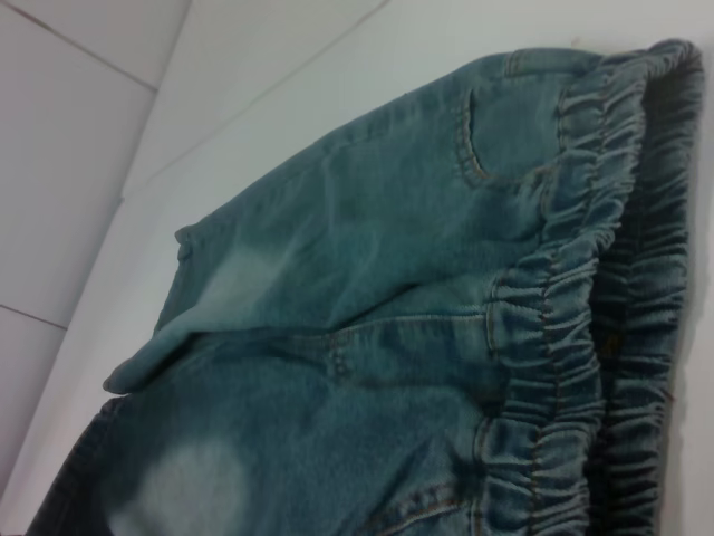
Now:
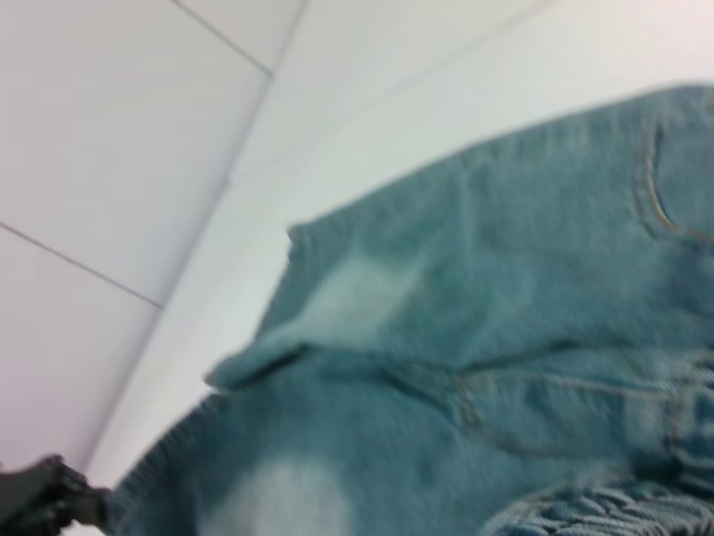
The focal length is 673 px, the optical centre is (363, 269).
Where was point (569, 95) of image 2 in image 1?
[410, 80]
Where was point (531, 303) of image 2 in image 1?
[380, 258]
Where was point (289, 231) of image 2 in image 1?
[178, 237]
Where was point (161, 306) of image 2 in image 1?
[64, 327]
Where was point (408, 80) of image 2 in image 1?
[280, 83]
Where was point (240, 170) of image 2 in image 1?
[131, 186]
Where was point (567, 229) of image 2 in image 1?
[408, 193]
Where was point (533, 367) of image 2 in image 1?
[385, 313]
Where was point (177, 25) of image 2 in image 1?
[53, 48]
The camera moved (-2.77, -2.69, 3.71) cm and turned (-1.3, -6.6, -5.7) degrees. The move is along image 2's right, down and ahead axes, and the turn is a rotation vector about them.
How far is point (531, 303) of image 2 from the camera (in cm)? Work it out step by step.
Same point in image 1: (380, 258)
Lens distortion: small
Corrected for the turn = (380, 258) rotated by (1.3, 6.6, 5.7) degrees = (460, 248)
Parallax in x = 460 - 531 = -71 px
Pixels from centre = 460 - 363 = 97 px
Depth = (focal length · move right - pixels from centre · move ahead) / parallax = (673 · (-2.77) - 97 · 3.71) / (-71) = (-1864.21 - 359.87) / (-71) = -2224.08 / (-71) = 31.3 cm
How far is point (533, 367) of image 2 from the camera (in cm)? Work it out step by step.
Same point in image 1: (385, 313)
Lens distortion: small
Corrected for the turn = (385, 313) rotated by (1.3, 6.6, 5.7) degrees = (459, 304)
Parallax in x = 459 - 533 = -74 px
Pixels from centre = 459 - 363 = 96 px
Depth = (focal length · move right - pixels from centre · move ahead) / parallax = (673 · (-2.77) - 96 · 3.71) / (-74) = (-1864.21 - 356.16) / (-74) = -2220.37 / (-74) = 30.0 cm
